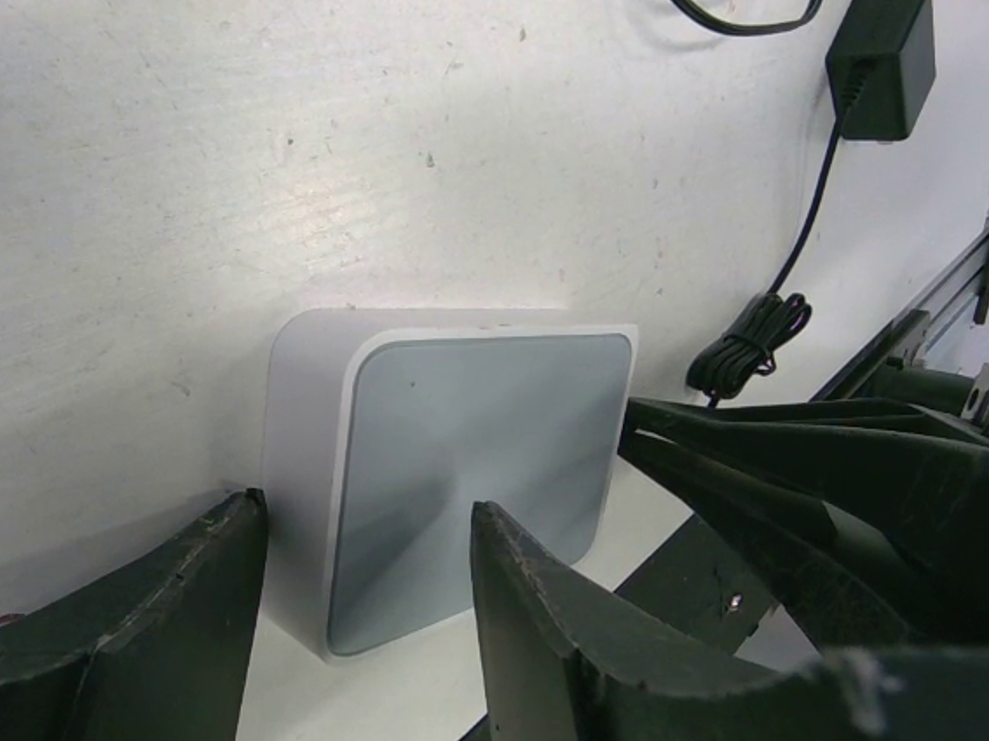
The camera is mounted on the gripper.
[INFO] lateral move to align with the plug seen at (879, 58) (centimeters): 18.4 to the right
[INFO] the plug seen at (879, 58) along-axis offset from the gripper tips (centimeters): 20.0
